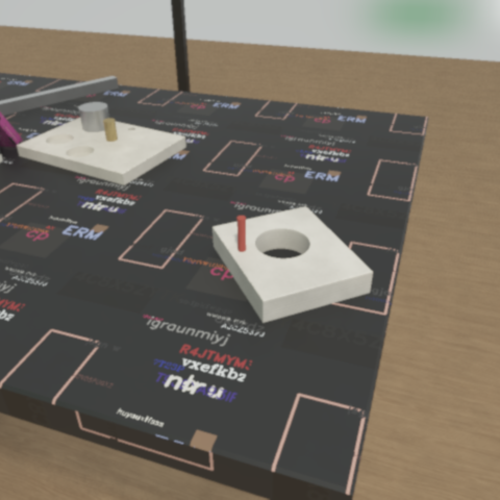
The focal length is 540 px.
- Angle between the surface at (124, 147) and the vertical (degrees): 90
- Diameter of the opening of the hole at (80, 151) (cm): 3
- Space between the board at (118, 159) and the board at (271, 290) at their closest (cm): 15
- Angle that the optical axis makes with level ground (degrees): 34
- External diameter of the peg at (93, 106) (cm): 3
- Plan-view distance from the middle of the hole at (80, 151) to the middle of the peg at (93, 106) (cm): 7
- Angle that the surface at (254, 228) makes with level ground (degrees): 0
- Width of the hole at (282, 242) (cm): 4
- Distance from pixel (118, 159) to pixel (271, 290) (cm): 27
